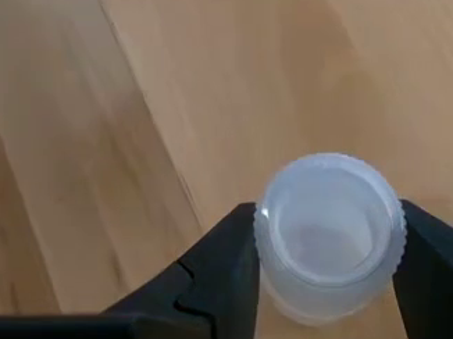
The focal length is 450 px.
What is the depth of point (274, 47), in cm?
17.3
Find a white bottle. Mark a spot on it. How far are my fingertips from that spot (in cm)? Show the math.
Where the fingertips would meet: at (328, 221), depth ≈ 10.9 cm
White bottle: at (328, 234), depth ≈ 9.4 cm
Forward = object depth - fingertip depth = 9.4 - 10.9 = -1.5 cm
Right of the fingertips ≈ -0.1 cm
Down from the fingertips ≈ 0.0 cm
Total distance = √(forward² + right² + down²) = √((-1.5)² + (-0.1)² + 0.0²) = 1.5 cm
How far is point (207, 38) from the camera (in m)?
0.174
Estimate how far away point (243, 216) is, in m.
0.097
